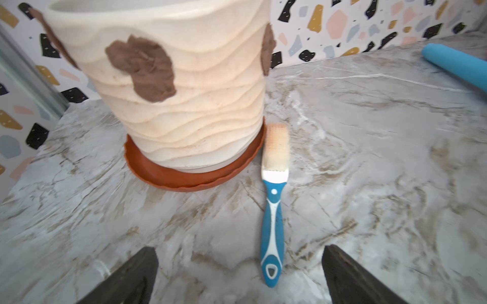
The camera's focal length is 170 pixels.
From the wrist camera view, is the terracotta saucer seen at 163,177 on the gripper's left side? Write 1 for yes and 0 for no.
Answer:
1
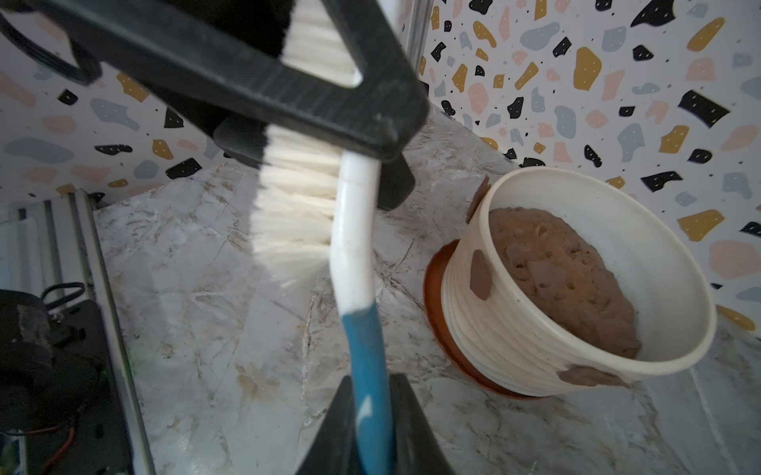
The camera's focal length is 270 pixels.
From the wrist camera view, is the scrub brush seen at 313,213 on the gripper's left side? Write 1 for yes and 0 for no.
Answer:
1
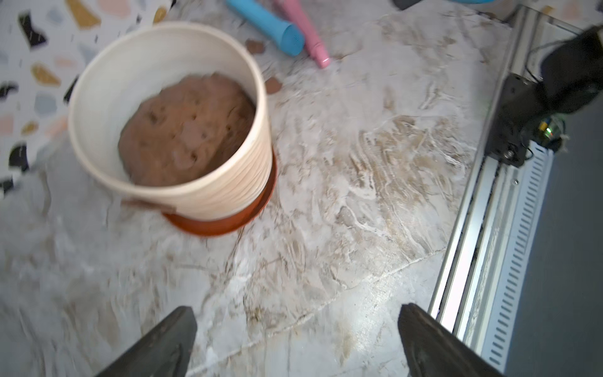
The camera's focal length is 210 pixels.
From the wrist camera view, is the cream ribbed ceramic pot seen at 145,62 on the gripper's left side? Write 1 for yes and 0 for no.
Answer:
1
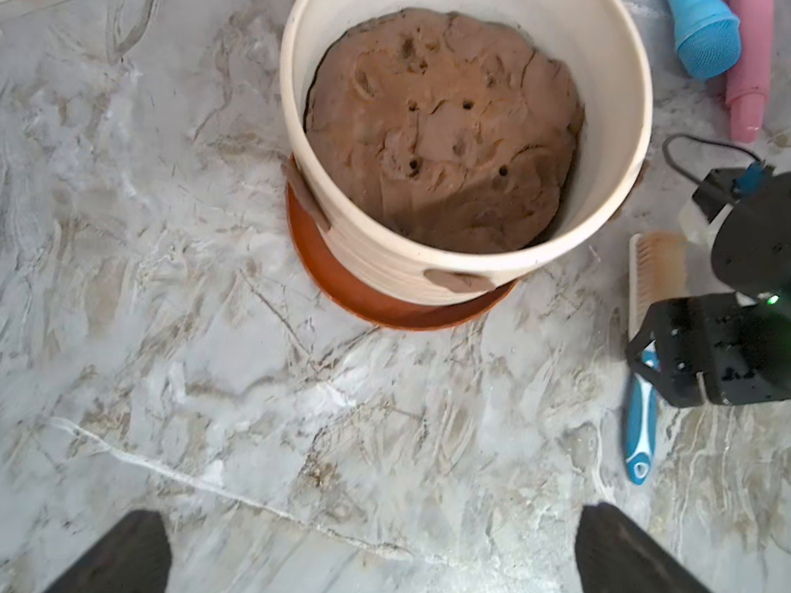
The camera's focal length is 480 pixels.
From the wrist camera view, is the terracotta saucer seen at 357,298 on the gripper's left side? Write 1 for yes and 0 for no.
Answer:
1
